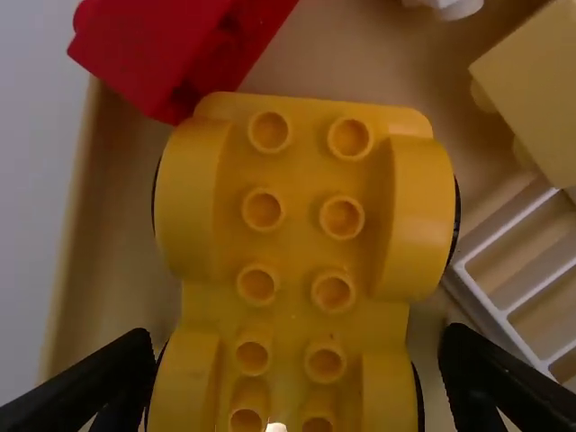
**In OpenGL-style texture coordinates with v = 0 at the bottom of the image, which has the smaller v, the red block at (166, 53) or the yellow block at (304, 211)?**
the yellow block

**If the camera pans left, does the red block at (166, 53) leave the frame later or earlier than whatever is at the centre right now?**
later

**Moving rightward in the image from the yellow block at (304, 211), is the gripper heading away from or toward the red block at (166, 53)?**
away from

